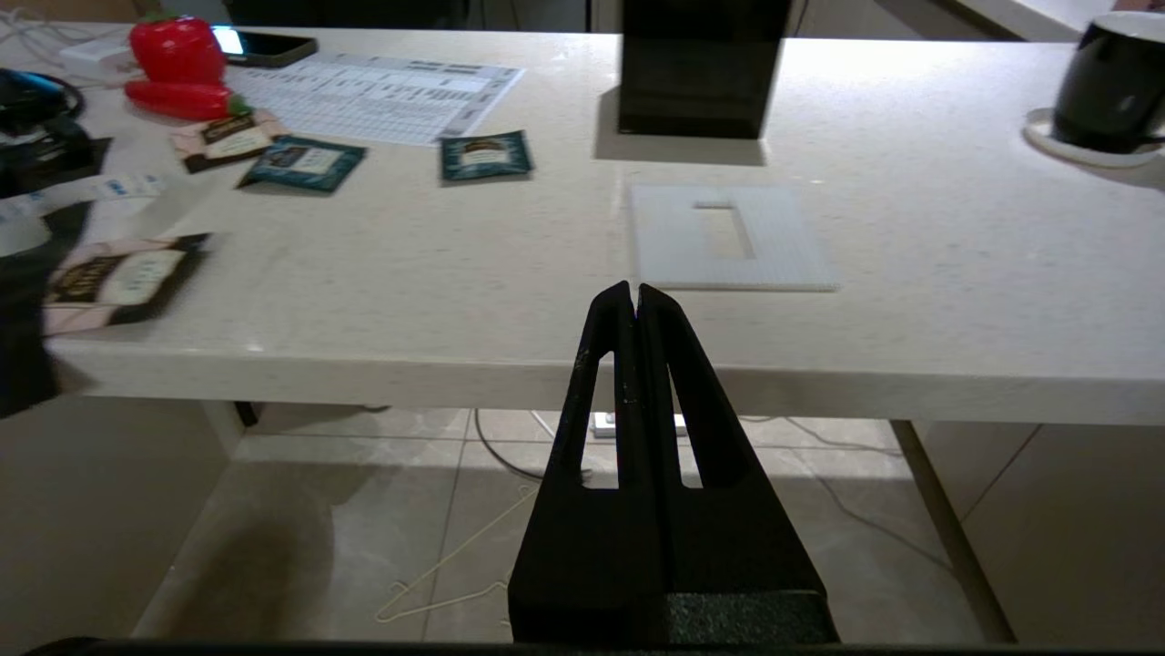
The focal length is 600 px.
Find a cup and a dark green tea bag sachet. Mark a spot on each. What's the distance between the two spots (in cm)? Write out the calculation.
Cup: at (1110, 103), depth ≈ 48.7 cm
Dark green tea bag sachet: at (475, 156), depth ≈ 49.1 cm
Gap across the image ≈ 52.5 cm
Depth gap = 49.1 - 48.7 = 0.4 cm
Total distance = sqrt(gap across the image^2 + depth gap^2) = sqrt(52.5^2 + 0.4^2) = 52.5 cm
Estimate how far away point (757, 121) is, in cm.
52.9
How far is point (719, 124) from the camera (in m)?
0.533
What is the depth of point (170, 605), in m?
1.086
